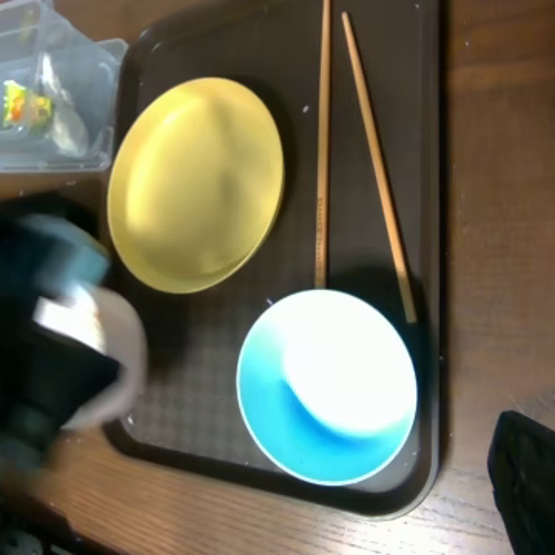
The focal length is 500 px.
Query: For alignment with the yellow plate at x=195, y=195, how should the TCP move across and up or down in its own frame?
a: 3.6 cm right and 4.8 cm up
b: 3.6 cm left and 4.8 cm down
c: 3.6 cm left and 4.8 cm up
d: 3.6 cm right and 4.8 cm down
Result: b: 3.6 cm left and 4.8 cm down
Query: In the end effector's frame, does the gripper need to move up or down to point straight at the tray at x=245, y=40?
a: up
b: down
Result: a: up
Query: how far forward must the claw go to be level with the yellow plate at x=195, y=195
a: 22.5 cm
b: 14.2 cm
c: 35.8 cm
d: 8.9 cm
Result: c: 35.8 cm
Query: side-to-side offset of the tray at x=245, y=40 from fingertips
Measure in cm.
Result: 0.8 cm right
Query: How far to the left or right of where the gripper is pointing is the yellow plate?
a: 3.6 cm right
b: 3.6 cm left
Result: b: 3.6 cm left
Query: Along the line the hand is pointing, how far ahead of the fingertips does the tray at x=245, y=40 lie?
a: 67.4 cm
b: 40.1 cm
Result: b: 40.1 cm
